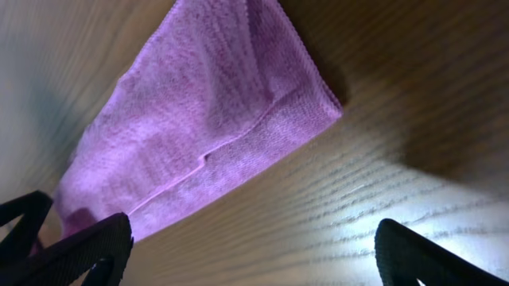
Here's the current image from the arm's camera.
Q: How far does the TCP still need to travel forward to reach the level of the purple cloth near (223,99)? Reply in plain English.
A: Estimated 0.063 meters.
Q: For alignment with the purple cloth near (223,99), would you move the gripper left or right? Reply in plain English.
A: For the purple cloth near (223,99), it's left.
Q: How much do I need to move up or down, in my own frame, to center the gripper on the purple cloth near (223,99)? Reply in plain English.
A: 0.034 meters up in the wrist view.
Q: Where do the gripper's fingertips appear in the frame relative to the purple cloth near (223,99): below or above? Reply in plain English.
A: In the frame, the gripper's fingertips are below the purple cloth near (223,99).
